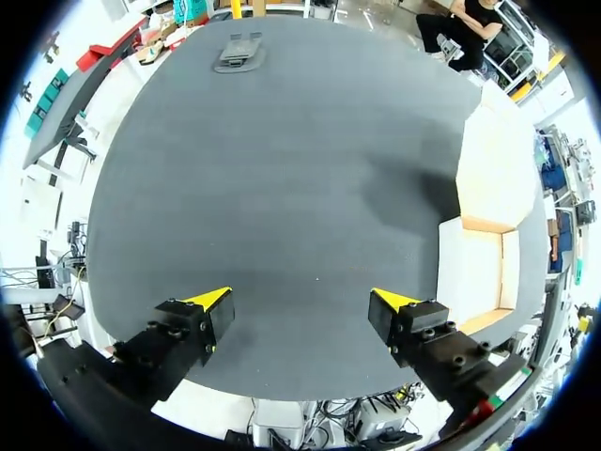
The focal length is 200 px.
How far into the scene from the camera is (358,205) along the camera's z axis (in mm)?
205

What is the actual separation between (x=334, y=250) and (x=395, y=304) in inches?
4.67

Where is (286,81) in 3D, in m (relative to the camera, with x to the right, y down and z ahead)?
(-0.022, -0.198, 0.231)

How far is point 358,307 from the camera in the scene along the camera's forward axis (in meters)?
0.186

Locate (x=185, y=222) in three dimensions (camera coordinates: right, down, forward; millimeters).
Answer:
(-126, 2, 188)

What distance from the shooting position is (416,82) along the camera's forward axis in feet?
0.856

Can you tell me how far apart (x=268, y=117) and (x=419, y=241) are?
234mm

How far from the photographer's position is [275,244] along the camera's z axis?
7.55 inches

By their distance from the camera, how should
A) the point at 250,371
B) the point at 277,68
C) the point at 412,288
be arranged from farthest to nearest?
the point at 277,68
the point at 412,288
the point at 250,371

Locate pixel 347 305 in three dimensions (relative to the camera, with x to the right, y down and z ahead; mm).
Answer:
(47, 87, 186)

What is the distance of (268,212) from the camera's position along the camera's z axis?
197mm

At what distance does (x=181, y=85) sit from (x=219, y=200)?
0.742ft

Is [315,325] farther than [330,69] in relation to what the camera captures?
No

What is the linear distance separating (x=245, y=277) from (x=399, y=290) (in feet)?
0.543

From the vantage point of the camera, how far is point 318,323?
180 millimetres

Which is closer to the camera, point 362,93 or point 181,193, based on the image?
point 181,193

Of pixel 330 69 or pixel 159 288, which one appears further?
pixel 330 69

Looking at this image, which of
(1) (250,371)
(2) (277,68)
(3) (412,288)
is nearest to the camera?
(1) (250,371)

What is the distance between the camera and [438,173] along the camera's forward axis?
0.224 metres

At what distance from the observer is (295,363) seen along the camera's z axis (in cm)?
17.0

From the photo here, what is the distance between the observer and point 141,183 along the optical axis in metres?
0.190

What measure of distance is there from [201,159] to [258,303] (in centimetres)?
17.1

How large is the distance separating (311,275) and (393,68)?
1.271 feet
